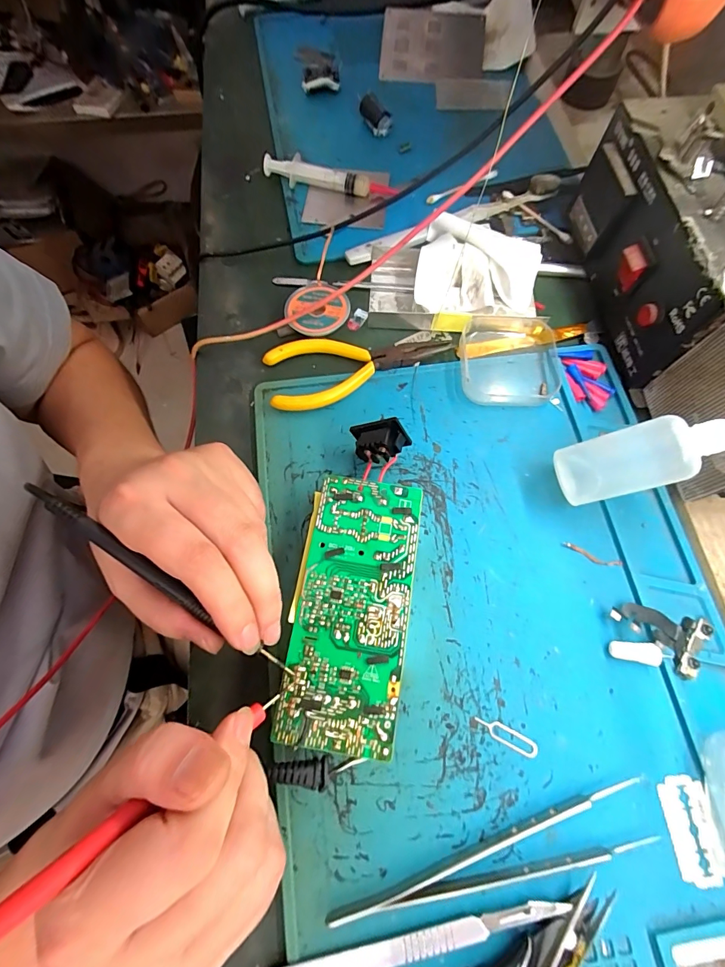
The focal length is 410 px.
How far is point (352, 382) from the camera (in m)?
0.276
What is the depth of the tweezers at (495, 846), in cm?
18.7
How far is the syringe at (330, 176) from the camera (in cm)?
34.2
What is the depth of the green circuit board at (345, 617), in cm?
22.0
